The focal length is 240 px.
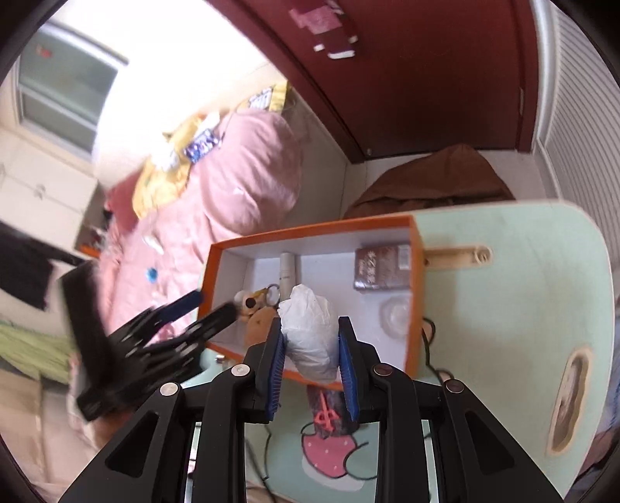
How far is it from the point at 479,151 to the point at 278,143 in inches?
30.14

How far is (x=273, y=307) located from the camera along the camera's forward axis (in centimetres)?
28.1

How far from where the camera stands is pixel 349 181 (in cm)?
97.4

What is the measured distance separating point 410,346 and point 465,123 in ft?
2.804

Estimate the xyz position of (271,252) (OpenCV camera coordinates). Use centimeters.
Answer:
(-4.7, -1.4, 29.0)

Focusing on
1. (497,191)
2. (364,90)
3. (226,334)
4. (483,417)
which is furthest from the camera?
(364,90)

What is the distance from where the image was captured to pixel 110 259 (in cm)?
117.4

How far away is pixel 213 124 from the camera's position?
71.2 cm

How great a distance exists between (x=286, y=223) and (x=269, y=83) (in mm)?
494

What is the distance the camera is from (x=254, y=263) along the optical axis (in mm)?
326

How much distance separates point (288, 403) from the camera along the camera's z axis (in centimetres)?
24.1

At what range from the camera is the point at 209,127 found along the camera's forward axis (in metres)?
0.695

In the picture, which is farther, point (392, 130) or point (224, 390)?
point (392, 130)

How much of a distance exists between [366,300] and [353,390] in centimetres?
16.4

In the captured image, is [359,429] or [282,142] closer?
[359,429]

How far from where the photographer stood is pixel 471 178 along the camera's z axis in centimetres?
47.9

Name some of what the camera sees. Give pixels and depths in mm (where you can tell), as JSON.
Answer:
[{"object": "counter", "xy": [523, 290]}, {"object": "crumpled white bag", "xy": [310, 333], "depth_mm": 104}, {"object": "orange box", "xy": [415, 294], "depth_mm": 153}]

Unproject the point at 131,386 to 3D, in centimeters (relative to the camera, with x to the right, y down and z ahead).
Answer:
(-11.6, 8.0, 10.8)
